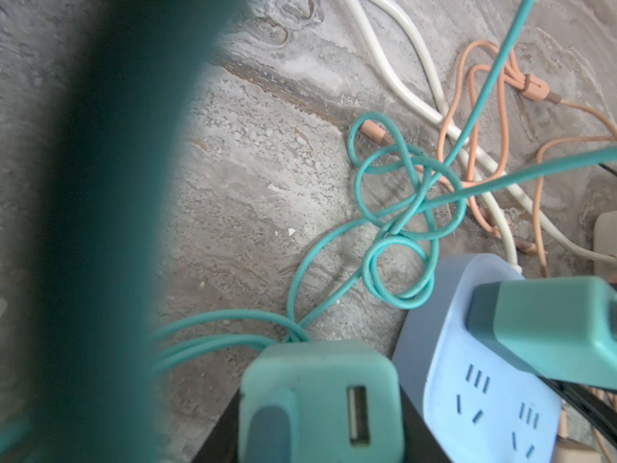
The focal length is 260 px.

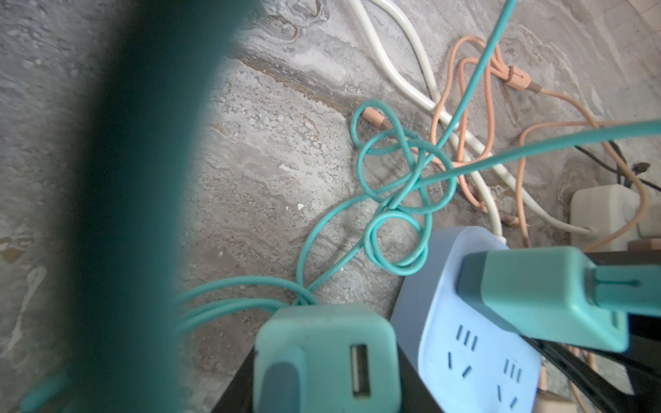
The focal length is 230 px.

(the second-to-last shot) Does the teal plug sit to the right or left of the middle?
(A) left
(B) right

B

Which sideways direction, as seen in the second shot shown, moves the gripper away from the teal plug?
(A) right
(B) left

B

